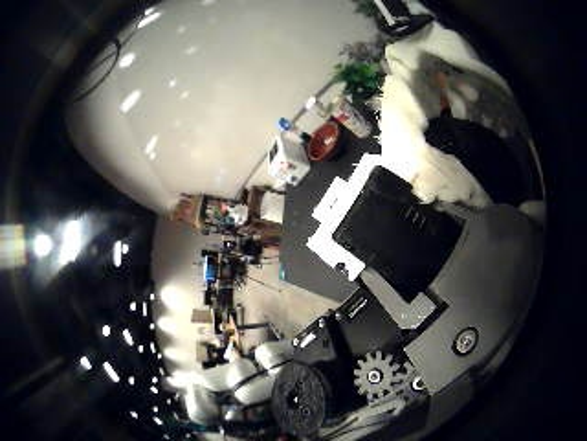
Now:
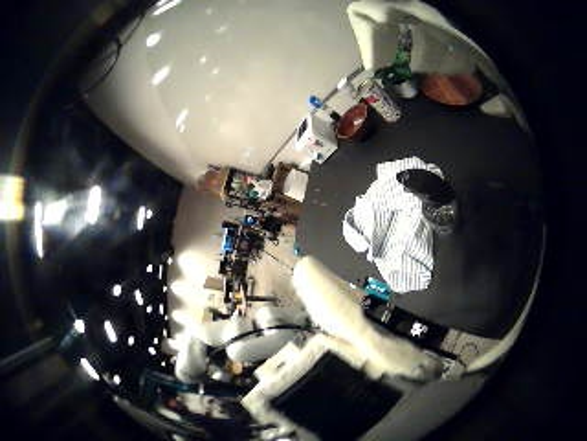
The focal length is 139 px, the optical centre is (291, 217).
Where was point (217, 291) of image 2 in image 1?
[206, 323]
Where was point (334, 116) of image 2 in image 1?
[304, 137]
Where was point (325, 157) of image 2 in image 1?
[299, 178]
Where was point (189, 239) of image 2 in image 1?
[169, 272]
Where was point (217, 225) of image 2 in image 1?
[196, 254]
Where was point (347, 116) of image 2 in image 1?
[318, 136]
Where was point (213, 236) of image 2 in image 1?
[193, 266]
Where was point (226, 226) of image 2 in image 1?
[206, 255]
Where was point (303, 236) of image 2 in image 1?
[287, 261]
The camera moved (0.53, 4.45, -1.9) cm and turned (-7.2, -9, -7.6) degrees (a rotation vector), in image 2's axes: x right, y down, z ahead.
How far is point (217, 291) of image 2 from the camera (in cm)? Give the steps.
Same point in image 1: (206, 323)
Lens distortion: too large to triangulate
Estimated depth ≈ 509.3 cm
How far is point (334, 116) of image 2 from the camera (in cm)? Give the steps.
Same point in image 1: (304, 137)
Lens distortion: too large to triangulate
Estimated depth ≈ 57.8 cm
